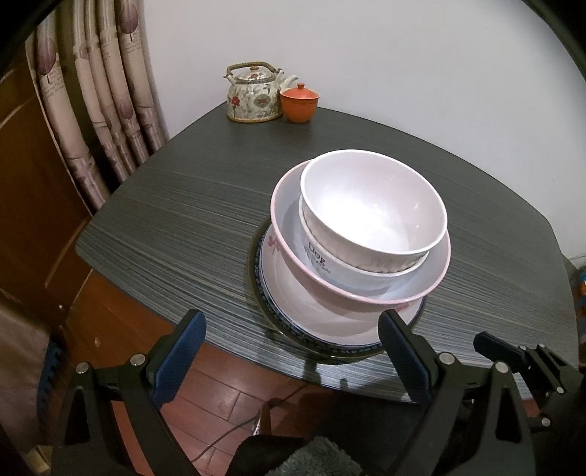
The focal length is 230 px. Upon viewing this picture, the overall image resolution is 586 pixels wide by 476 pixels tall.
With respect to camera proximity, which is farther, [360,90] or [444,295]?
[360,90]

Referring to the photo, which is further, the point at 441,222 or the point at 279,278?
the point at 279,278

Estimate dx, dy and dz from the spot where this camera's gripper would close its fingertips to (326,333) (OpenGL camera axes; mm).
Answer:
(28, -35, -43)

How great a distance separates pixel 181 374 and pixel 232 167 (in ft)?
1.048

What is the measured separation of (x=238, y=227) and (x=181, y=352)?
0.199 meters

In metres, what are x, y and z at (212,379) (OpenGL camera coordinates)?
(-0.278, -0.462, -0.663)

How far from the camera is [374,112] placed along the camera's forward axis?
477mm

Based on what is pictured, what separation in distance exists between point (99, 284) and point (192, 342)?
46.65 inches

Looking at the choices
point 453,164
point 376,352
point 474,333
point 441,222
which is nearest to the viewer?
point 441,222

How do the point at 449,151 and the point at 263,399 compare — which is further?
the point at 263,399

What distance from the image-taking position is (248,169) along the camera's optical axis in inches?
13.15

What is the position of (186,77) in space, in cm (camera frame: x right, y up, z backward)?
(-35.1, 56.2, -53.1)

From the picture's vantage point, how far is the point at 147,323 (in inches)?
29.82

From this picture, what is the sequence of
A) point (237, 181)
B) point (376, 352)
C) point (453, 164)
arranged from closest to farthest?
point (376, 352) → point (237, 181) → point (453, 164)

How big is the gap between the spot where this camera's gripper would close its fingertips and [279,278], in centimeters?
7.1

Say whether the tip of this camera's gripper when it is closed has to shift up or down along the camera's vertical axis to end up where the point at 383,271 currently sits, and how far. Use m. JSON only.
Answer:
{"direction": "up", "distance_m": 0.020}

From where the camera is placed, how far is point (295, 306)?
0.607ft

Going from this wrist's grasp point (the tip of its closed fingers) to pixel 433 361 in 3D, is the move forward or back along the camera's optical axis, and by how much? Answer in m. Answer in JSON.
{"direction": "back", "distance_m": 0.066}

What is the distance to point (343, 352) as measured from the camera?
0.167m

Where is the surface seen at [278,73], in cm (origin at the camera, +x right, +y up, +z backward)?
(-3.0, 39.1, -39.8)

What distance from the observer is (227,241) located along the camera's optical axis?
9.99 inches

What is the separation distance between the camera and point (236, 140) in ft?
1.276

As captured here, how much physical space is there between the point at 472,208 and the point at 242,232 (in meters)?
0.423

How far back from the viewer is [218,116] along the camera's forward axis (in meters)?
0.461

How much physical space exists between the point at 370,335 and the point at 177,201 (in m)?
0.292

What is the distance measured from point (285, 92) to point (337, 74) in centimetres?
15.9

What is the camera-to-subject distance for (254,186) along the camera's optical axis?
31.0 centimetres
